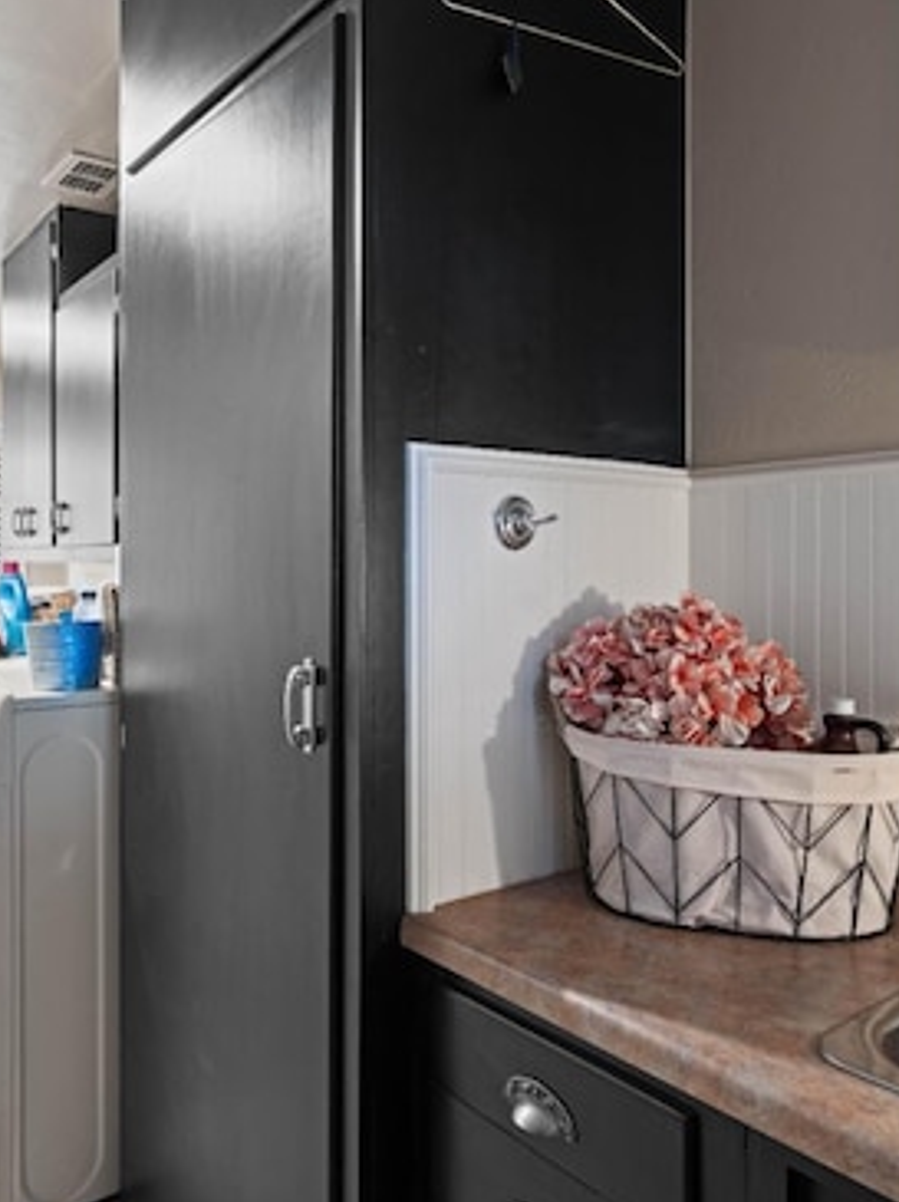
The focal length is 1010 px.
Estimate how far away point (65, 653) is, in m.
1.92
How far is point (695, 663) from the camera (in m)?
1.19
